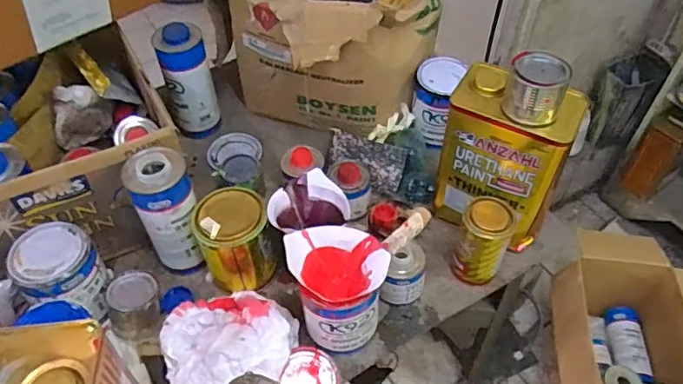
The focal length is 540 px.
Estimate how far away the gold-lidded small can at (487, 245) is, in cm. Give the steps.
Edges: (496, 197), (469, 284)
True size ≈ 13.3 cm
Apparent size = √((496 - 469)² + (284 - 197)²) = 91 px
Distance from the camera = focal length × true size / apparent size = 540 × 13.3 / 91 = 78.9 cm
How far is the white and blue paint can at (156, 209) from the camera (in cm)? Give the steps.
Edges: (144, 149), (195, 267)
True size ≈ 19.0 cm
Apparent size = √((195 - 144)² + (267 - 149)²) = 129 px
Distance from the camera = focal length × true size / apparent size = 540 × 19.0 / 129 = 79.5 cm
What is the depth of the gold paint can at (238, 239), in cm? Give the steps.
Edges: (233, 186), (233, 292)
True size ≈ 15.8 cm
Apparent size = 292 - 186 = 106 px
Distance from the camera = focal length × true size / apparent size = 540 × 15.8 / 106 = 80.5 cm
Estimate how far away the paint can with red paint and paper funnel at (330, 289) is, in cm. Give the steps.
Edges: (337, 225), (337, 352)
True size ≈ 17.1 cm
Apparent size = 352 - 225 = 127 px
Distance from the camera = focal length × true size / apparent size = 540 × 17.1 / 127 = 72.7 cm
